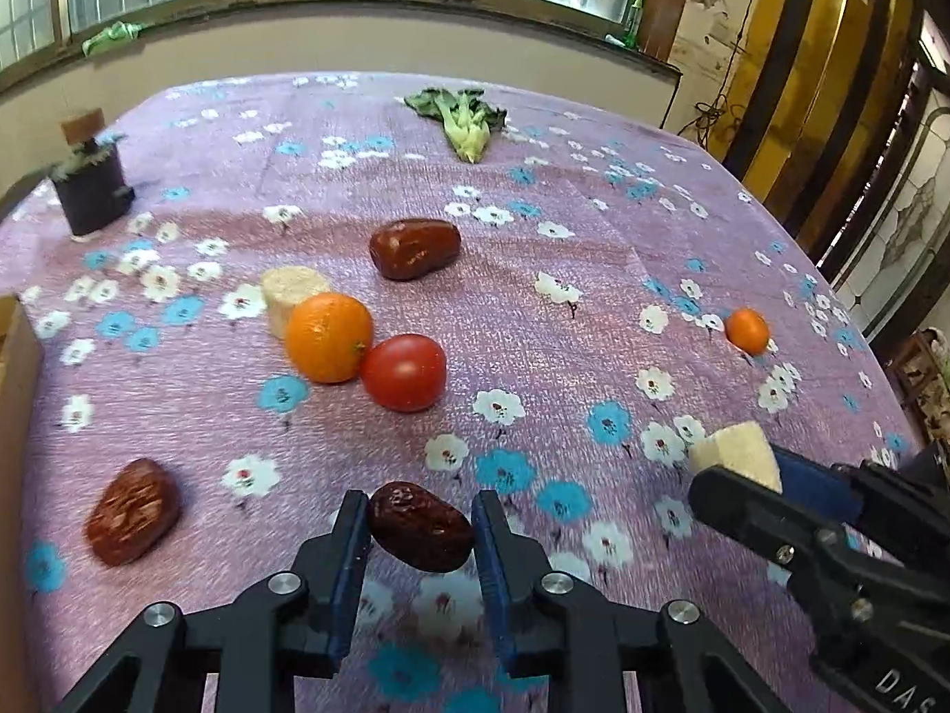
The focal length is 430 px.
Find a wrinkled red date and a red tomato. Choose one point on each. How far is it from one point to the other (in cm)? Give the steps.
Wrinkled red date: pixel (419, 527), depth ≈ 10.8 cm
Red tomato: pixel (404, 372), depth ≈ 15.6 cm
Difference across the image ≈ 4.3 cm
Depth difference = 15.6 − 10.8 = 4.8 cm
Distance = √(difference across the image² + depth difference²) = √(4.3² + 4.8²) = 6.4 cm
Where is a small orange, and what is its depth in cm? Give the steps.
Pixel: (327, 338)
Opposite edges: (308, 377), (347, 296)
Size in the image = √((347 − 308)² + (377 − 296)²) = 90 px
Physical size ≈ 3.5 cm
Distance = focal length × physical size ÷ size in the image = 430 × 3.5 ÷ 90 = 16.7 cm
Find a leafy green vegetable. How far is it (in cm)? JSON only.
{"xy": [469, 120], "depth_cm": 32.6}
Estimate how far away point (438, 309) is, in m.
0.202
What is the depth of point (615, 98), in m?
0.994
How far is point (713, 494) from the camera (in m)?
0.102
